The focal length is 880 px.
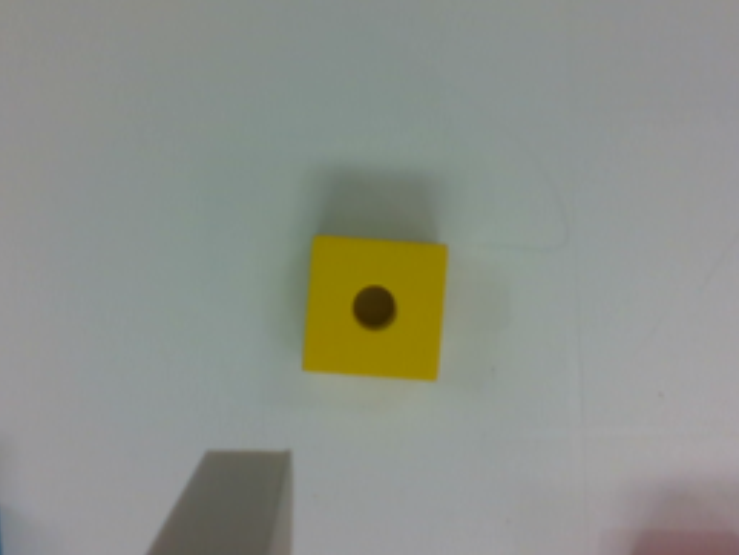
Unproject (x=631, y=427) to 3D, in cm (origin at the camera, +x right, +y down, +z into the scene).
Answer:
(10.3, 5.9, 35.6)

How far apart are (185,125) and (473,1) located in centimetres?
12.3

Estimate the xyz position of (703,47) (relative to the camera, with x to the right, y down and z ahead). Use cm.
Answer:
(13.1, -9.0, 35.1)

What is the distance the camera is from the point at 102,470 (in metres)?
0.35

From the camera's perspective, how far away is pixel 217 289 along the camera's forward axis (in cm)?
34.8

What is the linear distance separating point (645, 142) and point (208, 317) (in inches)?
7.31

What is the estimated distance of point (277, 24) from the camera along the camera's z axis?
34.4 cm

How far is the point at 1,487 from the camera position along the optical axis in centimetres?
34.8

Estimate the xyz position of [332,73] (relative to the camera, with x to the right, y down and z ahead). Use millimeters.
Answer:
(-15, -81, 346)

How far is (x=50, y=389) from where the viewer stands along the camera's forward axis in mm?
347

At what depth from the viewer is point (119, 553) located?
1.149ft

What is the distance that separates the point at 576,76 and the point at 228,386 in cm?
18.4

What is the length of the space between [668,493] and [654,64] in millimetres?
168

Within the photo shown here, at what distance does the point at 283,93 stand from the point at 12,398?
161 mm

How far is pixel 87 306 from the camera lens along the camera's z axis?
0.35 meters

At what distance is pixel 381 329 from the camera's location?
0.33 metres

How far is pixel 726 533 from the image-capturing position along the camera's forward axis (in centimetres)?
35.9

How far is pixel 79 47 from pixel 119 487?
174 millimetres
